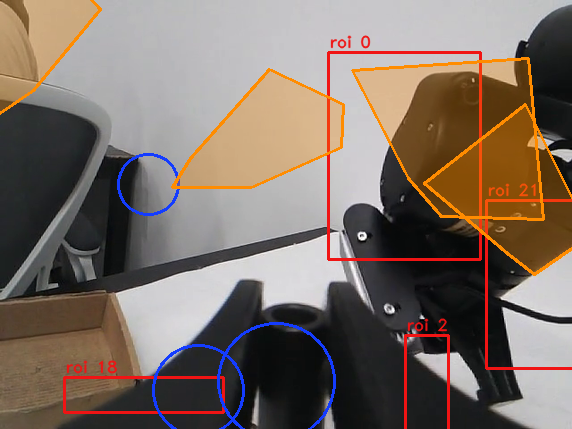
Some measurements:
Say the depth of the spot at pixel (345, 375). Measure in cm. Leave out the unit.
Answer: 9
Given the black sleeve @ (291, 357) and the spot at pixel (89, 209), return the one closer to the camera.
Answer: black sleeve @ (291, 357)
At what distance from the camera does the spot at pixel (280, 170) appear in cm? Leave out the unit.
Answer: 106
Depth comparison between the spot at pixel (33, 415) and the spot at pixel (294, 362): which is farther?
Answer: spot at pixel (33, 415)
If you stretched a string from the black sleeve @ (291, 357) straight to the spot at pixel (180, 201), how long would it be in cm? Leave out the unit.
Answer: 130
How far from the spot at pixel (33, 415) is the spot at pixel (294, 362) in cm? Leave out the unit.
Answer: 31
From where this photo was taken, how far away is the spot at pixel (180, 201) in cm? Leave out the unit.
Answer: 136
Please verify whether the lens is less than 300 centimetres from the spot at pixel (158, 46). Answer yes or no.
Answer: Yes
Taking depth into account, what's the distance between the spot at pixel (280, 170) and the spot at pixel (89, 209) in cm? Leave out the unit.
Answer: 79
